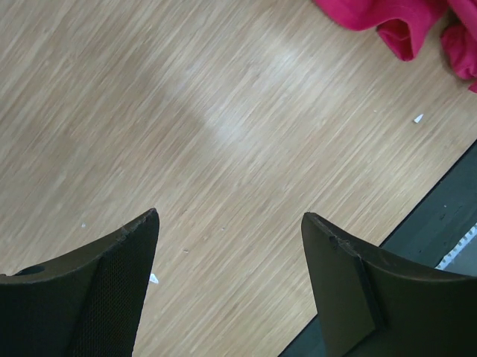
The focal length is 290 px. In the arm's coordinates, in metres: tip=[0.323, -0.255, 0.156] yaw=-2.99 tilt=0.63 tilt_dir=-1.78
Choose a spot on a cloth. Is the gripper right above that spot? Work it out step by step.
Cloth: pixel (403, 21)
Going straight down, the gripper lands at: (197, 157)
Error right in the image ≈ 0.194 m
Error up in the image ≈ 0.124 m
Image right, in the arm's axes = (cos(yaw), sin(yaw)) = (cos(-2.99), sin(-2.99)) = (-0.989, -0.151)
Image up, in the arm's axes = (-sin(yaw), cos(yaw)) = (0.151, -0.989)
Move = error right × image right + error up × image up = 0.194 × (-0.989, -0.151) + 0.124 × (0.151, -0.989) = (-0.173, -0.152) m
Target = tip + move = (0.323, -0.255) + (-0.173, -0.152) = (0.150, -0.407) m
Length of the move = √((-0.173)² + (-0.152)²) = 0.230 m
Lined up (within 0.02 m)? 0.230 ≥ 0.02, so no
